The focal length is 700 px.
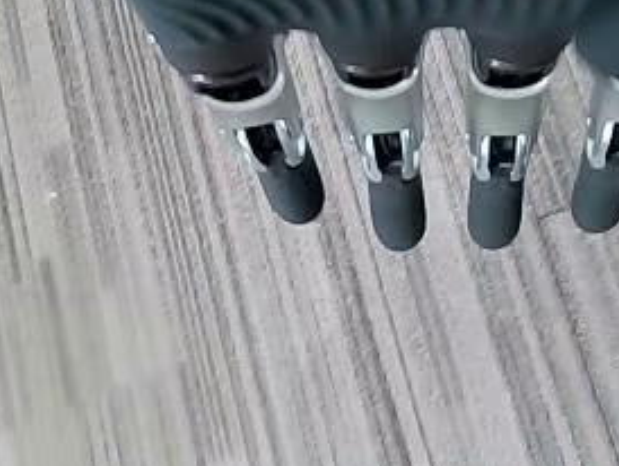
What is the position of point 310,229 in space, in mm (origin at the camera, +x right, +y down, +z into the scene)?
(3, -2, 528)

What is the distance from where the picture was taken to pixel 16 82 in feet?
2.289

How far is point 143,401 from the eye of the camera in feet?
1.807

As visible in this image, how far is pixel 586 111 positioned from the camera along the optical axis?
457mm

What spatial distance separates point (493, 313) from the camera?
44.7 cm

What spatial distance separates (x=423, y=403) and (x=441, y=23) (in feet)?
1.301

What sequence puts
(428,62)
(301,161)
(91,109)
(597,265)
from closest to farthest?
1. (301,161)
2. (597,265)
3. (428,62)
4. (91,109)

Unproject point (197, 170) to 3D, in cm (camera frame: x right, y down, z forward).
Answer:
(-8.1, -4.5, 58.6)

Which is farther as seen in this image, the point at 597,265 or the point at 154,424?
the point at 154,424

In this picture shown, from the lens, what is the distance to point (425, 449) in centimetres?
44.1

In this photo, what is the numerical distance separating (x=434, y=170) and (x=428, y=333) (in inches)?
4.54

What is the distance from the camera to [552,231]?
44.5 centimetres

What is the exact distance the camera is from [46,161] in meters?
0.658

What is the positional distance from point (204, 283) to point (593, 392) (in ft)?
0.971

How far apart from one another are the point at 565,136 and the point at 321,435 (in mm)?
260

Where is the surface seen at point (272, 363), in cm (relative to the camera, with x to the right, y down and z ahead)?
(-2.6, 9.2, 51.0)

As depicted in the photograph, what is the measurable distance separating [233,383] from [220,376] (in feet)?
0.041

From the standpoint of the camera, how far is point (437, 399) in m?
0.448

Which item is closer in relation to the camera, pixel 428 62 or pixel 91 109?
pixel 428 62

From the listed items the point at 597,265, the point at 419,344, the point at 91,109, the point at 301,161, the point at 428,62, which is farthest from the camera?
the point at 91,109

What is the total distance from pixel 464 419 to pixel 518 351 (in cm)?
5.7

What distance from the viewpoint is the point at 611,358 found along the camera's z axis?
40.4cm

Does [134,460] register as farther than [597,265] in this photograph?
Yes
